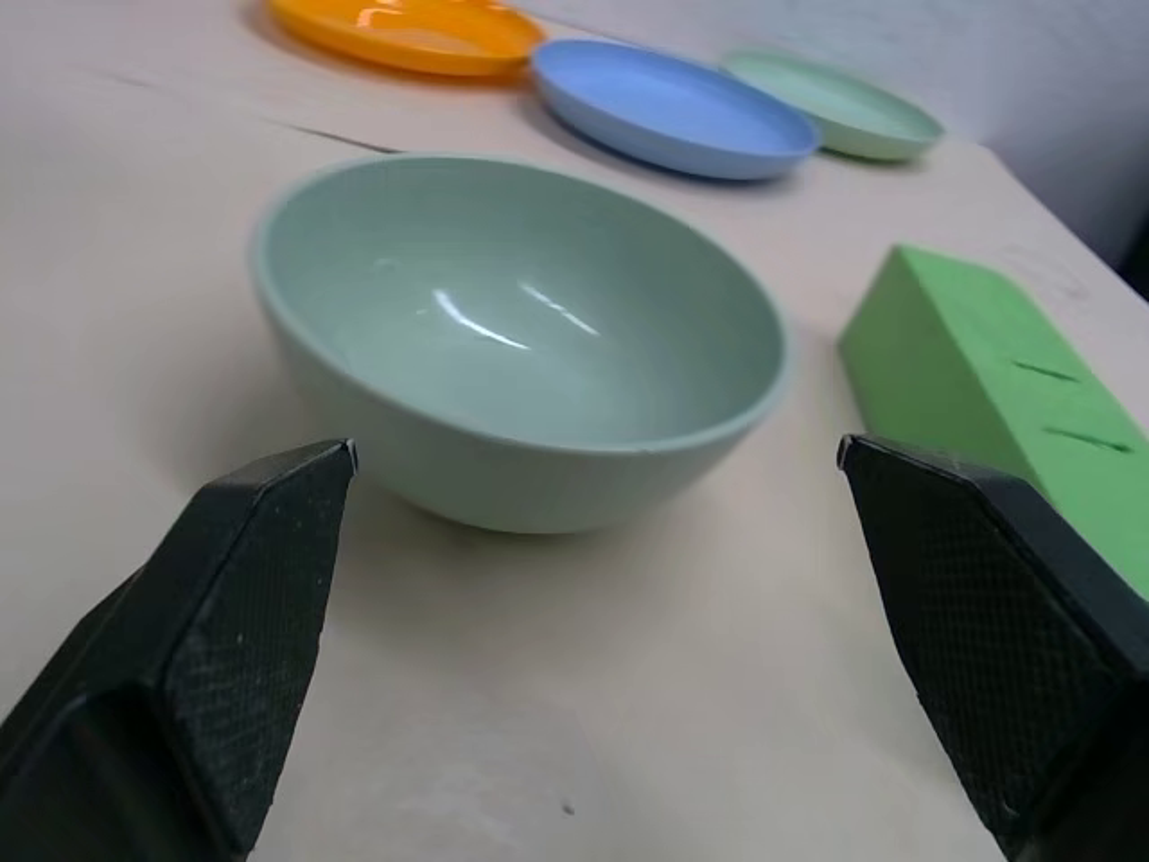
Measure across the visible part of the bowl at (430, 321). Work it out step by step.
True span ≈ 11.5 cm
Edges: (251, 261), (753, 429)
Apparent span = √((753 − 251)² + (429 − 261)²) = 529 px
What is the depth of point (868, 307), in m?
0.28
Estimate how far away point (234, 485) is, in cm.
7.5
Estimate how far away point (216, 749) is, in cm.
6.2
